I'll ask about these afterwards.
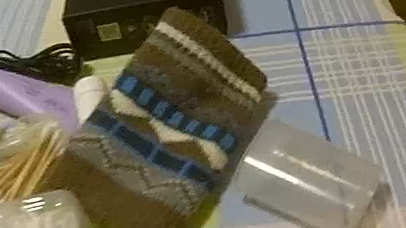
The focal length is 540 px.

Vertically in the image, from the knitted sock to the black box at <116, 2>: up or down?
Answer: up
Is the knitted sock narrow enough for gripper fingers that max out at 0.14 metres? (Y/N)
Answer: Y
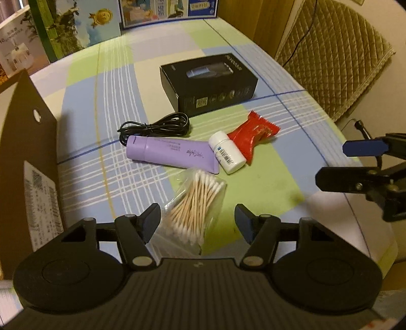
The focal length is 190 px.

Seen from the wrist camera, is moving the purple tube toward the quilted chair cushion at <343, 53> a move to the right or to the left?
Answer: right
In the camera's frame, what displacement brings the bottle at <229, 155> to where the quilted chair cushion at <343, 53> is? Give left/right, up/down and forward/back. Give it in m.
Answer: 0.498 metres to the right, then 0.390 metres up, then 0.245 metres forward
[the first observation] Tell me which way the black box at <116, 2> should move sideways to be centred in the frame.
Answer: right
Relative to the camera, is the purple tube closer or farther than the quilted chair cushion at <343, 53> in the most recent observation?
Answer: closer
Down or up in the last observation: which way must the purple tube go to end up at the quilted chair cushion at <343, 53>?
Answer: up
